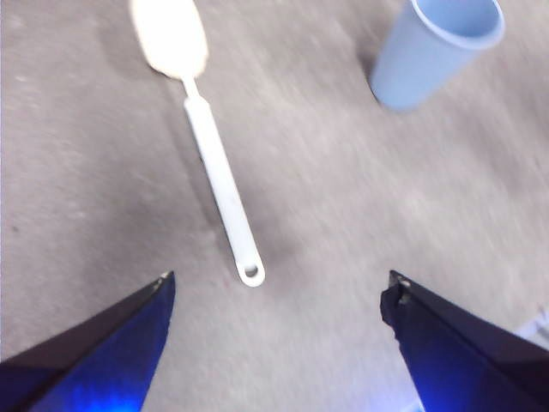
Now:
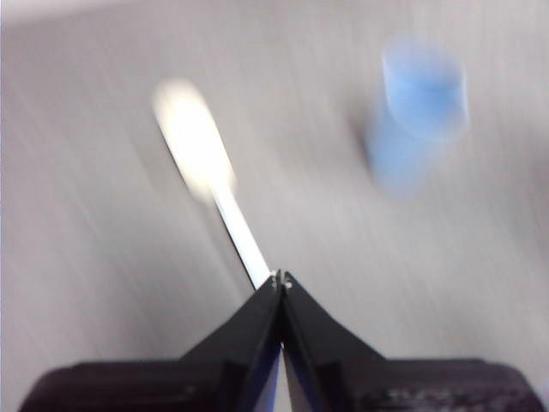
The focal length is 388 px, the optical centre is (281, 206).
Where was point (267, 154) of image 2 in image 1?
[256, 54]
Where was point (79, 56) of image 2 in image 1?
out of view
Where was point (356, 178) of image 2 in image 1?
[354, 99]
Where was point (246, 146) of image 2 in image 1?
[233, 39]
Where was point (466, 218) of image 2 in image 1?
[465, 162]
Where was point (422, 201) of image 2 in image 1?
[422, 136]
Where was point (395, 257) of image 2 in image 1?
[382, 194]
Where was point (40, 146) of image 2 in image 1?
out of view
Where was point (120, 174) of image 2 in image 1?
[75, 50]
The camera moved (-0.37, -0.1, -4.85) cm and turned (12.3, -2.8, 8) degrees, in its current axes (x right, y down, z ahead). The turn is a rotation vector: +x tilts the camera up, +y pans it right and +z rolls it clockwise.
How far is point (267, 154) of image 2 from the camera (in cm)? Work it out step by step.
Match in image 1: (256, 54)
Lens distortion: small
With the camera's turn undone = (256, 54) rotated by (-12.3, 2.8, -8) degrees = (262, 147)
Disparity in y = 147 - 154 = -7 px, too small to triangulate
Depth ≈ 47.0 cm
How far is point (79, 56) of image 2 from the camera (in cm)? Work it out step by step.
Match in image 1: out of view, so can't triangulate
Depth ≈ 53.3 cm
